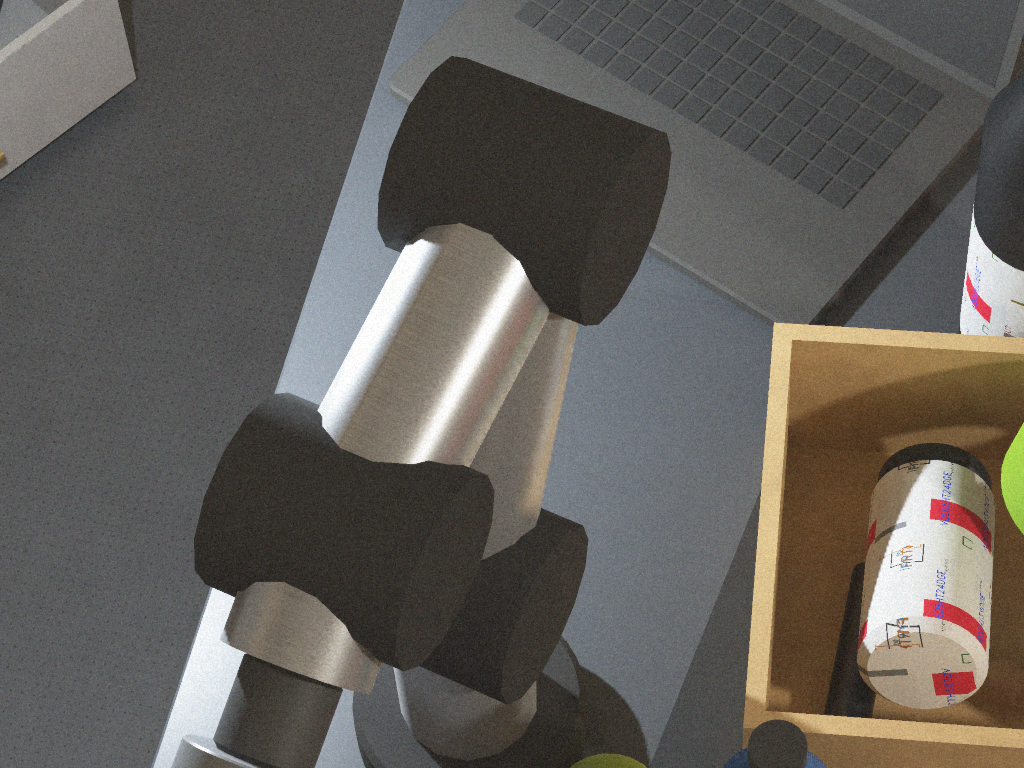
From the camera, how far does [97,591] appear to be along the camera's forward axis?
2.81 m

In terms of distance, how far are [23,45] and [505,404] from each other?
1.42m

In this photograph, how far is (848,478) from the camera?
194.3 cm

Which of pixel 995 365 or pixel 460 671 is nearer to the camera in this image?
pixel 460 671

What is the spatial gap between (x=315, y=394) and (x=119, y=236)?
41.37 inches

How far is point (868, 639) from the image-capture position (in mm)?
1774

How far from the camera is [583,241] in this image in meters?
1.53

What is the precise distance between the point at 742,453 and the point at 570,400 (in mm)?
111

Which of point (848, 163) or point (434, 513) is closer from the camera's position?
point (434, 513)

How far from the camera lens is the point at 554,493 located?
195.1 centimetres

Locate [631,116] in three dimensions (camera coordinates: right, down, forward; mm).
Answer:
(77, -172, 2086)

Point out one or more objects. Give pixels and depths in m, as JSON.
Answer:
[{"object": "jar", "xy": [928, 578], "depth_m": 1.781}]

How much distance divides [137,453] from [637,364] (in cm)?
97.6

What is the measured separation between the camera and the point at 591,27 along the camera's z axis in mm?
2126

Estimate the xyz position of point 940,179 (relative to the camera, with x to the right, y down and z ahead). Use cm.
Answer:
(27.1, -12.9, 205.2)

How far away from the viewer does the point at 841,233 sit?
202.9 centimetres

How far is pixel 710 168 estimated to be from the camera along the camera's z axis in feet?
6.76

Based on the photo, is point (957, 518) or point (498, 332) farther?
point (957, 518)
